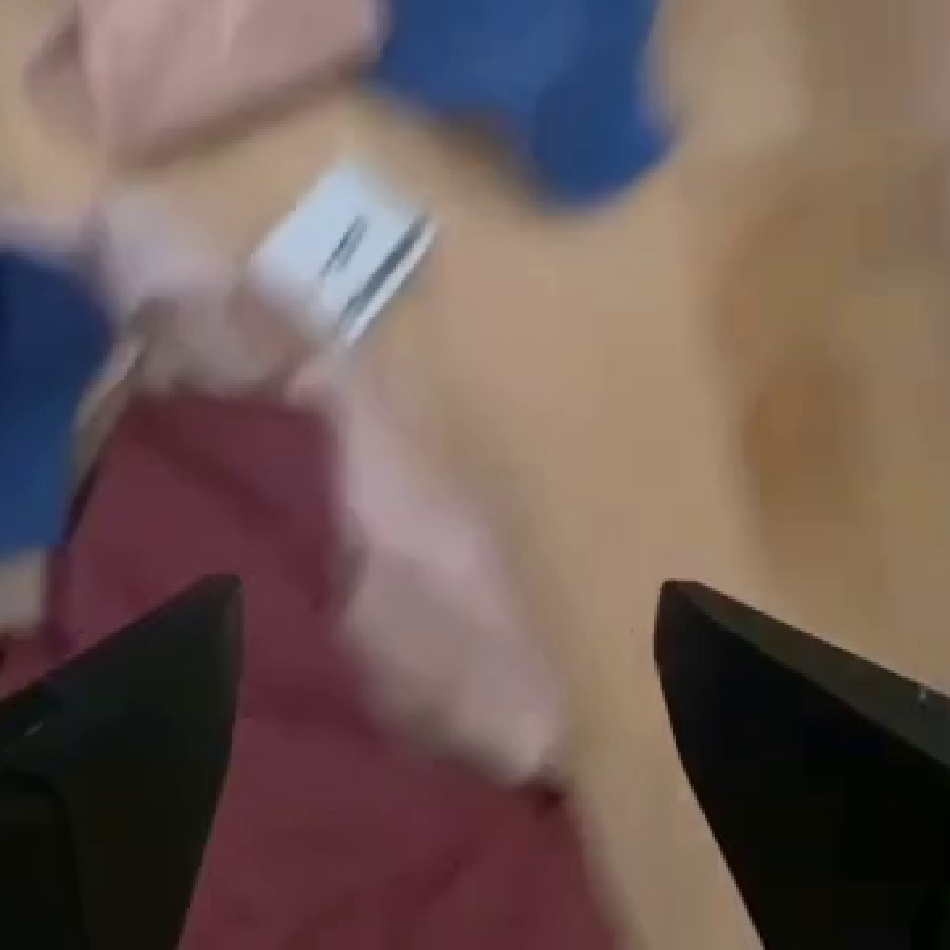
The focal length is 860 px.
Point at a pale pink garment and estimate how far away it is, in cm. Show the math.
Pixel: (154, 69)
Edge pixels: (30, 79), (325, 79)
Apparent span = 325 - 30 = 295 px
Actual span ~ 8.1 cm
Depth = focal length * actual span / apparent span = 860 * 8.1 / 295 = 23.6 cm
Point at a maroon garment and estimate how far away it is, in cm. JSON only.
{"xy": [376, 853], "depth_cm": 21.6}
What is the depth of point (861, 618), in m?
0.282
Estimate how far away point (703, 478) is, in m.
0.270
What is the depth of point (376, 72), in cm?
24.4
